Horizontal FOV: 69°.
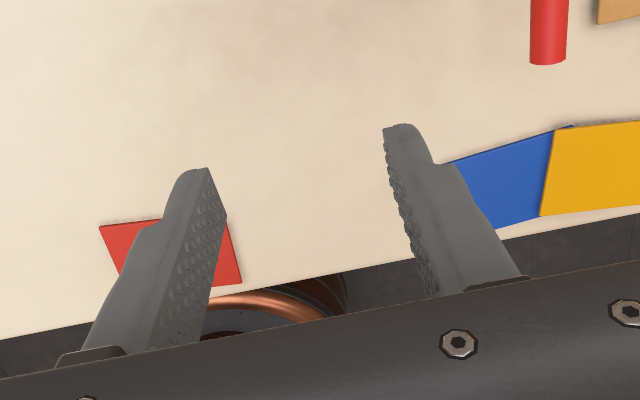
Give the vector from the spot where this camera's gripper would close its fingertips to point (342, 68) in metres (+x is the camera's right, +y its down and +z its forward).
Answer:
(0.026, -0.109, 0.268)

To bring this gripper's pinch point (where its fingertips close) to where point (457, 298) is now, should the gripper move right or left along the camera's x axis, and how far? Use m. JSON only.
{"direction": "right", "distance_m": 0.025}

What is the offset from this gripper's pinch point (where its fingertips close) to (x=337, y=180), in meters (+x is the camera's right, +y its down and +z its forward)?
(0.024, -0.011, 0.328)

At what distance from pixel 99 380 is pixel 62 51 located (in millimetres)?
414

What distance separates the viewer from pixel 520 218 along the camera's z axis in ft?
1.671

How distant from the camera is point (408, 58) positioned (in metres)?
0.418

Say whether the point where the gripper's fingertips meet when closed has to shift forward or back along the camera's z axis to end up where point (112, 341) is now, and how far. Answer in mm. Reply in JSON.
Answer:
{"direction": "back", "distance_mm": 62}

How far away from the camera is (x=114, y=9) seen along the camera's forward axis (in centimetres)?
38.6

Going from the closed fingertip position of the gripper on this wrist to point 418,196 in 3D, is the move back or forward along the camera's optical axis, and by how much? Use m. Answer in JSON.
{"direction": "back", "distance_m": 0.043}

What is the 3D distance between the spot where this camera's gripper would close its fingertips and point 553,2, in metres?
0.222

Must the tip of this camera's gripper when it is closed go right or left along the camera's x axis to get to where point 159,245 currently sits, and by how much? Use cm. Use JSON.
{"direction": "left", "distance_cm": 3.3}

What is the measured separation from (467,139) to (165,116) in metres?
0.291

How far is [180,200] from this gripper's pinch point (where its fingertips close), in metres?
0.040

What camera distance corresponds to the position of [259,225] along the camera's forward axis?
0.505m

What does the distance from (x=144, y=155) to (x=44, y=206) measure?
0.410 feet

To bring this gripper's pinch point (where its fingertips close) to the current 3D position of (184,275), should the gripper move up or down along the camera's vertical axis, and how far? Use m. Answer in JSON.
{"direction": "down", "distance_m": 0.027}

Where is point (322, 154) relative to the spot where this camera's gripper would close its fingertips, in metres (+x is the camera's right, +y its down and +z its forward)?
(0.009, -0.036, 0.311)

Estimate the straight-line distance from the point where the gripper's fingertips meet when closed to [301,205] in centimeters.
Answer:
34.2

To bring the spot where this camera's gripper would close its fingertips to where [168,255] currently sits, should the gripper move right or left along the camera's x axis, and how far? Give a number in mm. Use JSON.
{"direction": "left", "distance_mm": 30}

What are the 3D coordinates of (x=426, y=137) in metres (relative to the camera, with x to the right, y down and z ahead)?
(0.104, -0.061, 0.459)
